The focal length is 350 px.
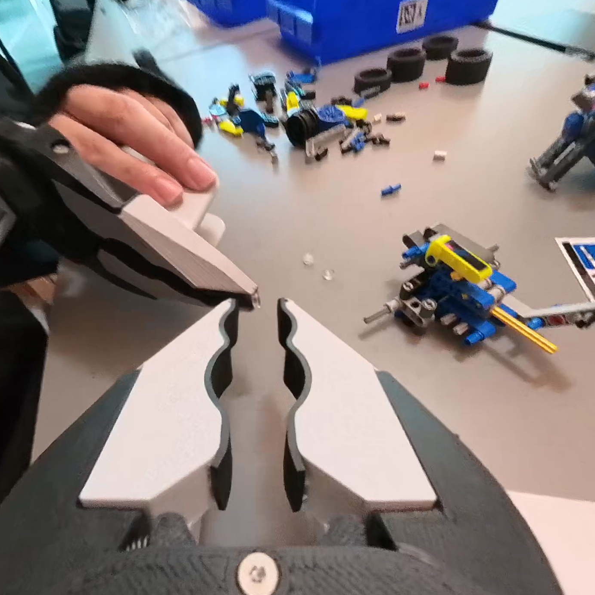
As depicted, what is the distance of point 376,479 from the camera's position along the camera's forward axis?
0.216 ft

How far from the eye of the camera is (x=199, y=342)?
3.95 inches

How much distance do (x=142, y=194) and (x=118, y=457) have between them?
0.388ft

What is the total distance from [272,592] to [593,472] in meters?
0.173

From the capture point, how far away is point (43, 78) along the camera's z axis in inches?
119.52

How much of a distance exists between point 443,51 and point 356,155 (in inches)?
9.72

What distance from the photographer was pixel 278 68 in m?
0.554

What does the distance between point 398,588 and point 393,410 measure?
0.129 ft

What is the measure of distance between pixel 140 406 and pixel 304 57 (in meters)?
0.632

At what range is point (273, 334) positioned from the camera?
0.215m

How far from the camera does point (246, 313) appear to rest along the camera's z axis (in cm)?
22.9

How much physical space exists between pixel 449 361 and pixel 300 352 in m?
0.127

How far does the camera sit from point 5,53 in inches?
56.98

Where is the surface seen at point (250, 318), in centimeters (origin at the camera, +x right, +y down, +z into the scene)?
(-3.3, 1.5, 22.6)

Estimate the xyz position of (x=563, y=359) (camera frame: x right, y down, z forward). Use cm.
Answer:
(13.5, 3.4, 19.5)

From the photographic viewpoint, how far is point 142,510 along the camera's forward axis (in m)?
0.056

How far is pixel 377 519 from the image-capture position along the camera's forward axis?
6.0 cm

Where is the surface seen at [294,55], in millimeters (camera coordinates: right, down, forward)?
(-12, -370, 587)
